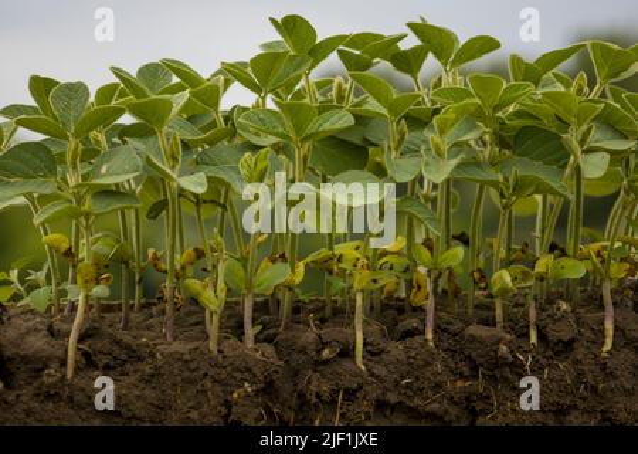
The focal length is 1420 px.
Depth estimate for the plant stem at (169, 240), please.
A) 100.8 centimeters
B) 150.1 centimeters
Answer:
A) 100.8 centimeters
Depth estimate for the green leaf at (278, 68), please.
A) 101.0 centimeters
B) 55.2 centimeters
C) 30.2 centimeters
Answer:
A) 101.0 centimeters
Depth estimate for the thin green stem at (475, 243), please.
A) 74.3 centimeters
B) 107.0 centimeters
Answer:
B) 107.0 centimeters
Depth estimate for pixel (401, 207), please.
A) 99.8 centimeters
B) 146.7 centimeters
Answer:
A) 99.8 centimeters
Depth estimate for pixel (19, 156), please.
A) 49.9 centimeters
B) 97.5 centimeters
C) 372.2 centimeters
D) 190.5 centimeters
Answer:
B) 97.5 centimeters
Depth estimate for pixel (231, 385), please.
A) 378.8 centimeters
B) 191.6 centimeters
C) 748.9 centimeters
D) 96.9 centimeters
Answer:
D) 96.9 centimeters
